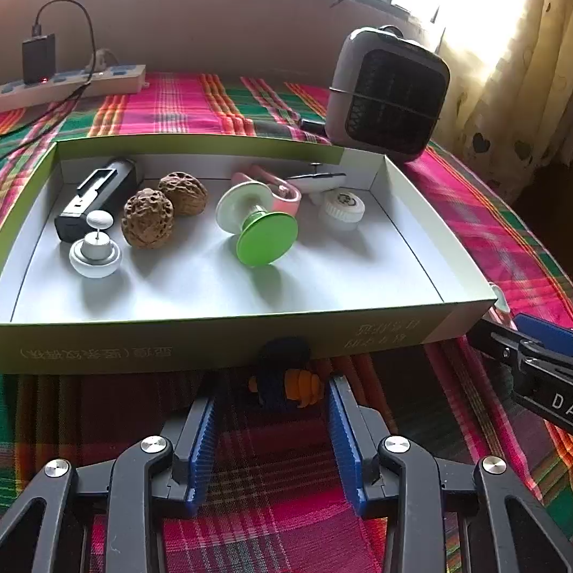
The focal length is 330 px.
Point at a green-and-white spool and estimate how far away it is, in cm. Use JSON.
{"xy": [258, 224], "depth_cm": 15.0}
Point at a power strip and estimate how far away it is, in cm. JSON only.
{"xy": [70, 87], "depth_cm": 29.2}
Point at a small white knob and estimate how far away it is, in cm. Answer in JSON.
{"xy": [95, 249], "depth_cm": 13.4}
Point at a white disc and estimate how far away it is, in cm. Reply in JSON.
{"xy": [343, 208], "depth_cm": 19.7}
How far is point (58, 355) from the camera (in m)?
0.099
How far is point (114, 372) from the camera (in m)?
0.116
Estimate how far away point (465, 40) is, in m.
0.464
